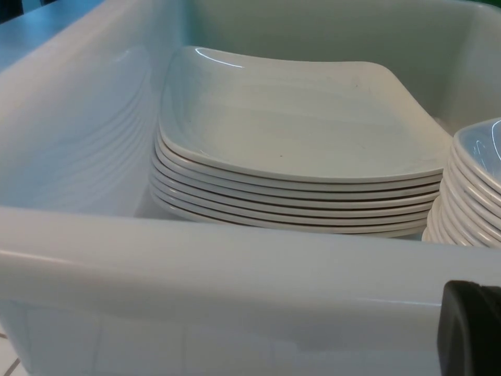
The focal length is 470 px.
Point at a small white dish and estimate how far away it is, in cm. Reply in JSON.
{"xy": [311, 121], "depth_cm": 41.8}
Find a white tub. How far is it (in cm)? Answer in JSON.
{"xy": [134, 295], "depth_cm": 13.3}
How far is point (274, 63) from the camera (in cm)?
50.7
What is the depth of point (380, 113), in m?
0.44
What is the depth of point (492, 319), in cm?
9.6
